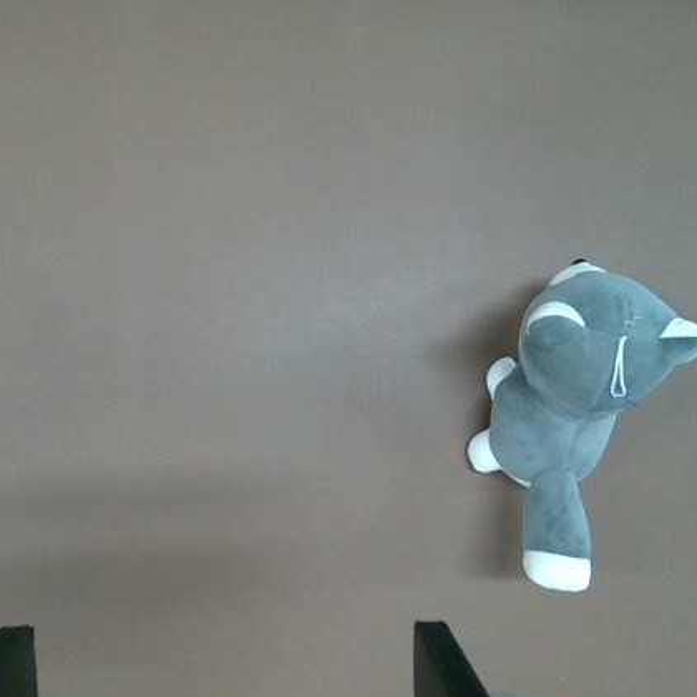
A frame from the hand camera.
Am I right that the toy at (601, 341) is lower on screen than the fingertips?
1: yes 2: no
2
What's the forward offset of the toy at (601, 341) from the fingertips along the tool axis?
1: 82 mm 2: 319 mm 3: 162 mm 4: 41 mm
2
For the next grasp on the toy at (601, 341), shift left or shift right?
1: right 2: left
1
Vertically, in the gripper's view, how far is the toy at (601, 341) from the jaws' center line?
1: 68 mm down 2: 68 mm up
2
